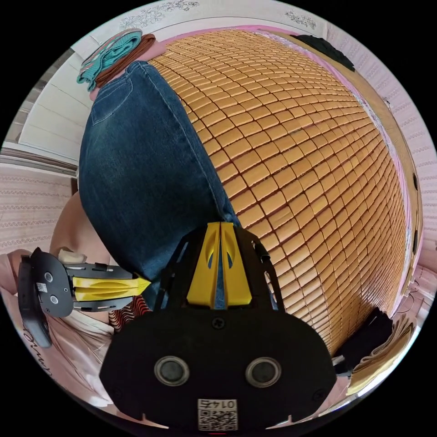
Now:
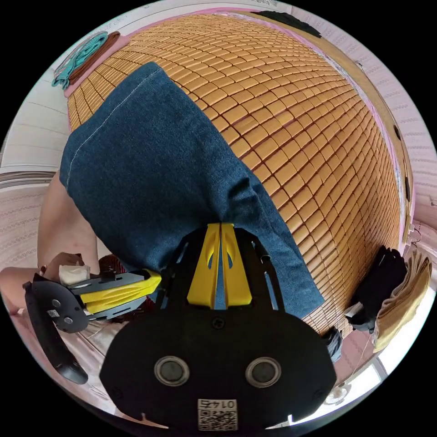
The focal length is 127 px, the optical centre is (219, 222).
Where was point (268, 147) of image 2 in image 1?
[295, 243]
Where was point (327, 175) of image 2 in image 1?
[339, 264]
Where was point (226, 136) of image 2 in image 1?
[259, 230]
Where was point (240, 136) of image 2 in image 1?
[271, 231]
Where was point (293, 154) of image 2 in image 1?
[315, 249]
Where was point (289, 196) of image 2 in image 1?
[300, 287]
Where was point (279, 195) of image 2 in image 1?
[291, 287]
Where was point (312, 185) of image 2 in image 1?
[323, 275]
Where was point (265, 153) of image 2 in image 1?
[290, 250]
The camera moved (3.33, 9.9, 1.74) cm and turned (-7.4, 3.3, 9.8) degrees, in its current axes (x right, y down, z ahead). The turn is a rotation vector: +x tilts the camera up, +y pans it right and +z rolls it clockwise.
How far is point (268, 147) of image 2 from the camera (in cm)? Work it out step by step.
In image 1: (295, 243)
Lens distortion: too large to triangulate
Estimated depth ≈ 15.8 cm
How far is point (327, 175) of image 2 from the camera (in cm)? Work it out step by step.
In image 1: (339, 264)
Lens distortion: too large to triangulate
Estimated depth ≈ 16.7 cm
